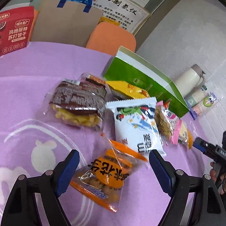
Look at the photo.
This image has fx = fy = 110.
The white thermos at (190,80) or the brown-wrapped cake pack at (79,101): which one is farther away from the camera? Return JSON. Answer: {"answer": "white thermos"}
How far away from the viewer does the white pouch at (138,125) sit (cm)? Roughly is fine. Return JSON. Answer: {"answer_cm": 14}
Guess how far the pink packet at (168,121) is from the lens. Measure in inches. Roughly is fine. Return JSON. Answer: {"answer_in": 7}
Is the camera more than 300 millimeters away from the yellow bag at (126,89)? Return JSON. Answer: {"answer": false}
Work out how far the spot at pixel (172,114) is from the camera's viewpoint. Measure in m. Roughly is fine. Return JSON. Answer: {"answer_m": 0.18}
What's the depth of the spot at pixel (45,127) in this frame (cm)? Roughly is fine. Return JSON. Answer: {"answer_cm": 12}
